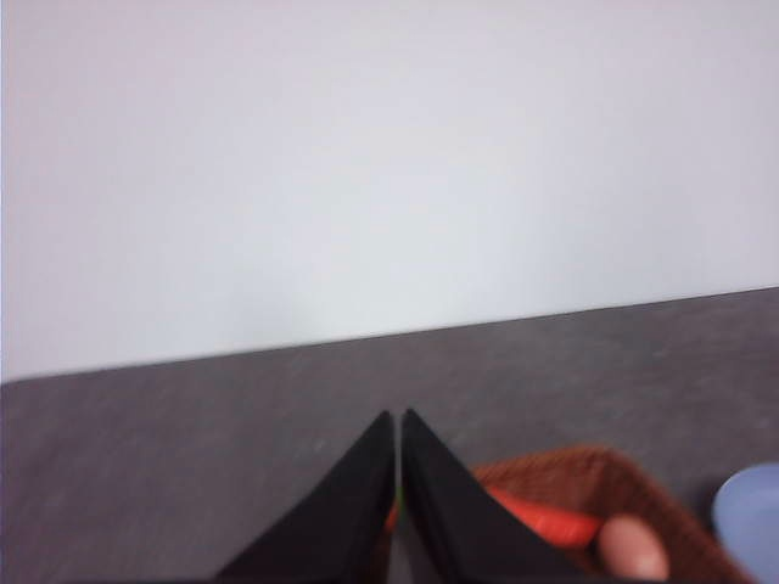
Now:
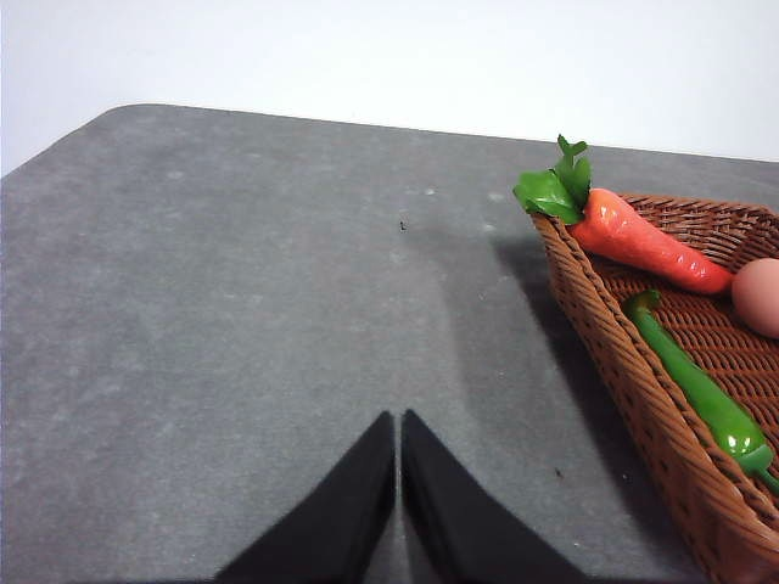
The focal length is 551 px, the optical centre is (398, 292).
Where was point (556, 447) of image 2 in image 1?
out of view
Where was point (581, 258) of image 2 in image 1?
out of view
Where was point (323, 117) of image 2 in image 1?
[203, 355]
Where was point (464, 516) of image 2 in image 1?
on the gripper
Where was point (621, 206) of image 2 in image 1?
hidden
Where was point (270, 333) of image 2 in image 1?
out of view
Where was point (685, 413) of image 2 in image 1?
out of view
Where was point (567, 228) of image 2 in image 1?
hidden
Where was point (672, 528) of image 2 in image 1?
out of view
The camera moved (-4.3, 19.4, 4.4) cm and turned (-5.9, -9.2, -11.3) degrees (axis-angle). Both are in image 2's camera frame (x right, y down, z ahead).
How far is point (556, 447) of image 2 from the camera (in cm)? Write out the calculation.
In image 1: out of view, so can't triangulate
Estimated depth ≈ 28.4 cm
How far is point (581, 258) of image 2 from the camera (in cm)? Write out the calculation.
In image 1: out of view, so can't triangulate
Estimated depth ≈ 31.9 cm
